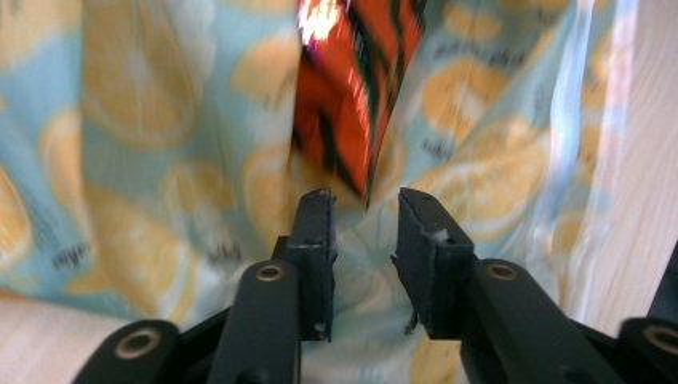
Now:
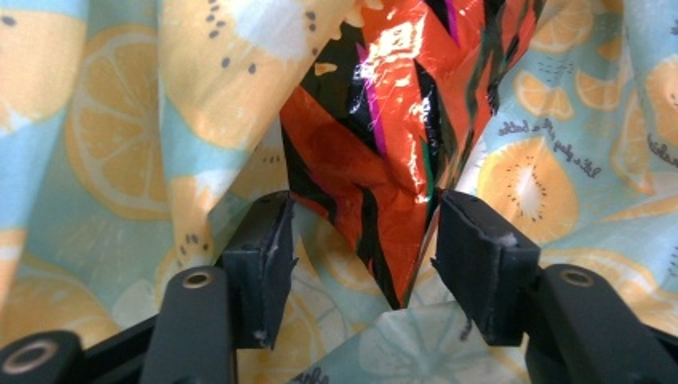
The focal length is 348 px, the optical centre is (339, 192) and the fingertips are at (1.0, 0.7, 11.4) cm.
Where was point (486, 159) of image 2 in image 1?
[426, 82]
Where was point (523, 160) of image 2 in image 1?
[458, 78]
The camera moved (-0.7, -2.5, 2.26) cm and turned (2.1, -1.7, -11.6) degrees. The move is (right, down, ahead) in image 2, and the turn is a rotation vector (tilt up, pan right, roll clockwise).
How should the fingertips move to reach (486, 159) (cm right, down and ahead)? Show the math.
Same point in image 1: (426, 82)
Lens distortion: small
With the camera's turn undone = (426, 82) rotated by (-2.1, 1.7, 11.6) degrees = (455, 116)
Shift in y = 116 - 159 = -43 px
Pixels from centre = 116 - 192 = -76 px
Depth = (focal length * move down - pixels from centre * move ahead) / shift = (348 * (-2.5) - (-76) * 2.26) / (-43) = (-870 - (-171.76)) / (-43) = -698.24 / (-43) = 16.2 cm
Right of the camera = (x - centre x) * depth / focal length = (486 - 339) * 16.2 / 348 = 6.8 cm
Down from the camera = (y - centre y) * depth / focal length = (159 - 192) * 16.2 / 348 = -1.5 cm
From the fingertips = (right, down, depth) - fingertips = (6.8, -1.5, 16.2) - (1.0, 0.7, 11.4) = (5.8, -2.2, 4.8) cm
Would the fingertips close on that exact spot? no
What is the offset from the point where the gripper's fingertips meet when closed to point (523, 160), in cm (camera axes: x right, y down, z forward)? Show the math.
Same point in image 1: (458, 78)
Lens distortion: small
With the camera's turn undone = (458, 78) rotated by (-2.1, 1.7, 11.6) degrees = (488, 118)
Shift in y = 118 - 160 = -42 px
Pixels from centre = 118 - 192 = -74 px
Depth = (focal length * move down - pixels from centre * move ahead) / shift = (348 * (-2.5) - (-74) * 2.26) / (-42) = (-870 - (-167.24)) / (-42) = -702.76 / (-42) = 16.7 cm
Right of the camera = (x - centre x) * depth / focal length = (523 - 339) * 16.7 / 348 = 8.8 cm
Down from the camera = (y - centre y) * depth / focal length = (160 - 192) * 16.7 / 348 = -1.5 cm
From the fingertips = (right, down, depth) - fingertips = (8.8, -1.5, 16.7) - (1.0, 0.7, 11.4) = (7.8, -2.2, 5.3) cm
Would the fingertips close on that exact spot? no
